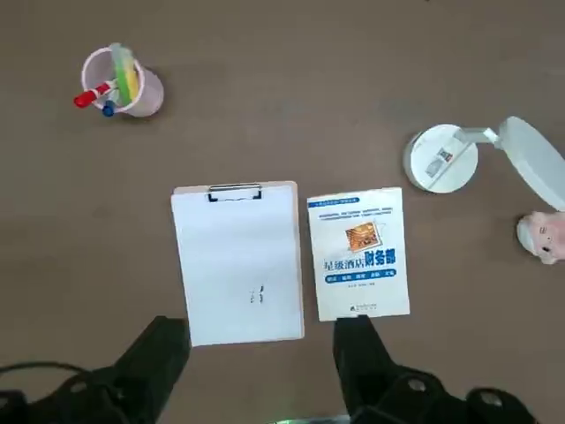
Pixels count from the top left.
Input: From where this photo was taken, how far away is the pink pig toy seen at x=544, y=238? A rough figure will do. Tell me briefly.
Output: Depth: 58 centimetres.
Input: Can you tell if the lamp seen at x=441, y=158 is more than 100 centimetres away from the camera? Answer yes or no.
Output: no
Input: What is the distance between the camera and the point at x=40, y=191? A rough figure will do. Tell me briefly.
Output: Maybe 62 centimetres.
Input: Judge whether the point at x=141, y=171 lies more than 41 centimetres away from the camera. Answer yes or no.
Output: yes
